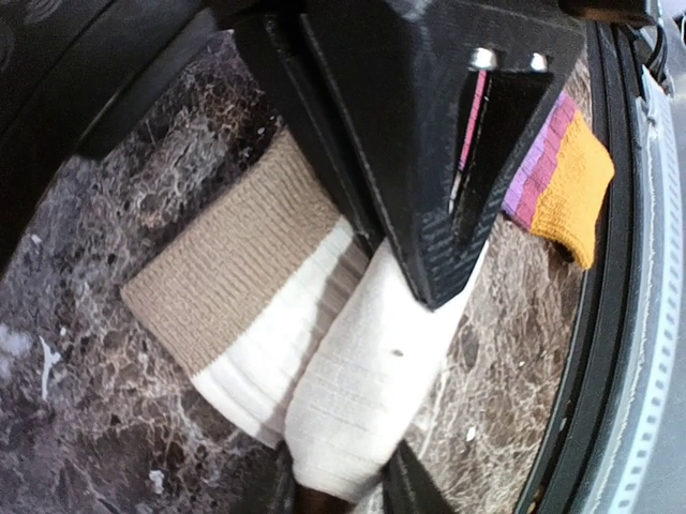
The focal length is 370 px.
does the camera sit more than 50 millimeters from the spot at x=177, y=303
Return a boolean. True
Camera distance of the spot at x=154, y=193? 97 millimeters
Estimate the distance between the camera and the spot at x=181, y=260. 84 millimeters
Estimate depth: the spot at x=446, y=395. 115 millimeters
depth of the spot at x=138, y=354 90 millimeters
